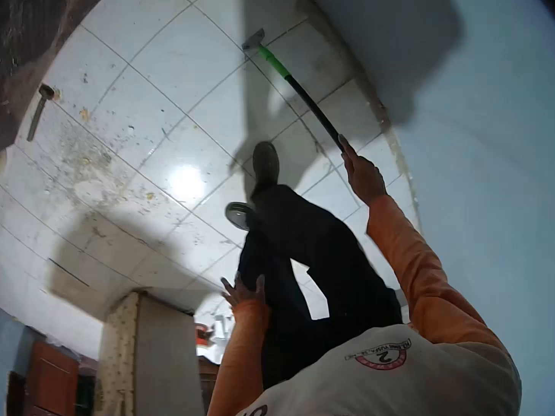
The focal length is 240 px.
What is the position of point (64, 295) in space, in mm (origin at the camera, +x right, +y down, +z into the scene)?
(-1452, 583, 1022)

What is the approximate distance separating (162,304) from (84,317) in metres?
0.79

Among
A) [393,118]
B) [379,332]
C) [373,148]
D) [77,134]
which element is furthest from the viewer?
[373,148]

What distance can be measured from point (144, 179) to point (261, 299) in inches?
25.92

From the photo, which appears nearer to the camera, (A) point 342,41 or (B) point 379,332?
(B) point 379,332

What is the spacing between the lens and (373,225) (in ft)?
1.62

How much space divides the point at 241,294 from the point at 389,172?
0.95m

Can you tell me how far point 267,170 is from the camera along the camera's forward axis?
2.942 ft

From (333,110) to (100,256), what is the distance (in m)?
1.32

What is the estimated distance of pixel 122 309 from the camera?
104.7 centimetres

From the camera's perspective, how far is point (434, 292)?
298mm

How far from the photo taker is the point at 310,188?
1.05 metres

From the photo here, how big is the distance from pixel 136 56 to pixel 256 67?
0.43 m

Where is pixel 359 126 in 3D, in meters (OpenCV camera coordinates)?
(0.366, -0.357, 0.946)

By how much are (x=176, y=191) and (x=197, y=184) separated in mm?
100

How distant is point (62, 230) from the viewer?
80.1 cm

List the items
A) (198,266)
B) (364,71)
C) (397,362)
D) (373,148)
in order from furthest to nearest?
(198,266), (373,148), (364,71), (397,362)

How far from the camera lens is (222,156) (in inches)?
34.50

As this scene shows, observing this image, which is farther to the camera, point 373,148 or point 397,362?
point 373,148

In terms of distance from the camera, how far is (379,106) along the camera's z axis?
35.07 inches

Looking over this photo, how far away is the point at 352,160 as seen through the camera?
532mm

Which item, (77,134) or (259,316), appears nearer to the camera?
(259,316)

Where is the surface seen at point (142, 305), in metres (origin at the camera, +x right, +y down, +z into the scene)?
(-0.748, 0.542, 1.073)
